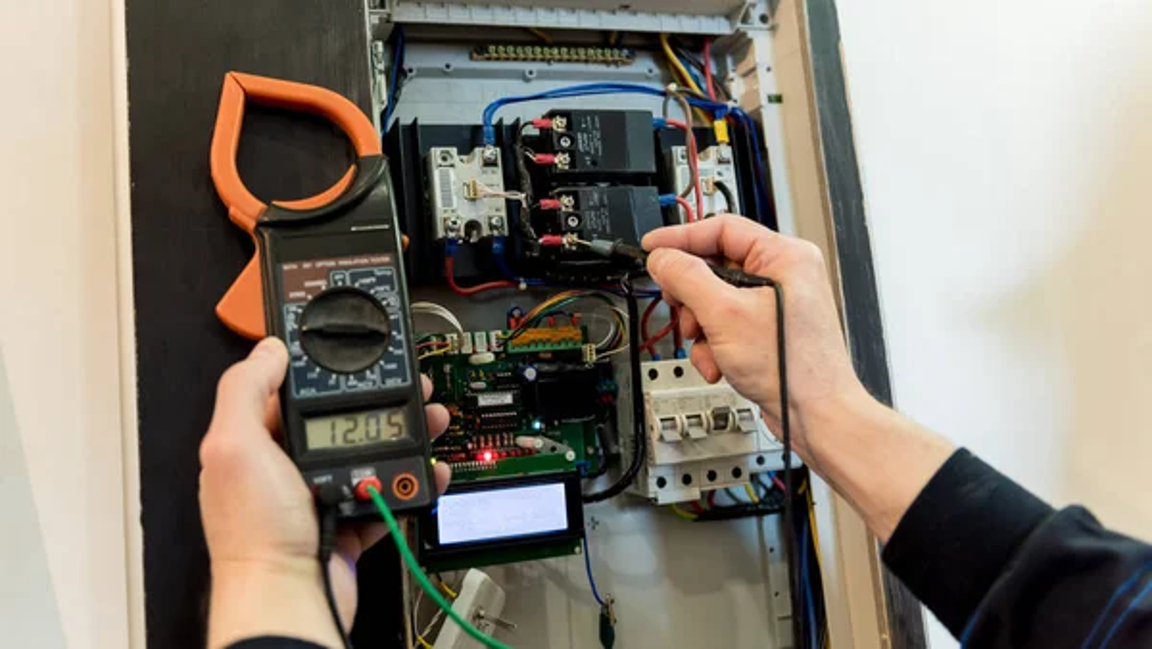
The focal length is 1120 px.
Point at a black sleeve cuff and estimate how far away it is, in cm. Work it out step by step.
Location: (960, 536)
Edge pixels: (922, 601), (999, 473)
Size in pixels = sqrt((999 - 922)^2 + (601 - 473)^2) = 149 px
True size ≈ 7.4 cm
Distance from the camera = focal length * true size / size in pixels = 1120 * 7.4 / 149 = 55.6 cm
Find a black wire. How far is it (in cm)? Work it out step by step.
Location: (634, 408)
Edge pixels: (623, 492), (630, 283)
Size in pixels = sqrt((630 - 623)^2 + (492 - 283)^2) = 209 px
True size ≈ 14.8 cm
Distance from the camera = focal length * true size / size in pixels = 1120 * 14.8 / 209 = 79.3 cm
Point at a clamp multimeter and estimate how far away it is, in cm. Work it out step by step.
Location: (331, 308)
Edge pixels: (273, 81), (373, 511)
Size in pixels = sqrt((373 - 273)^2 + (511 - 81)^2) = 441 px
True size ≈ 22.1 cm
Distance from the camera = focal length * true size / size in pixels = 1120 * 22.1 / 441 = 56.1 cm
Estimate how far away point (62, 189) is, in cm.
62.1
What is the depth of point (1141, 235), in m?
0.896
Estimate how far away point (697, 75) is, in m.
0.892
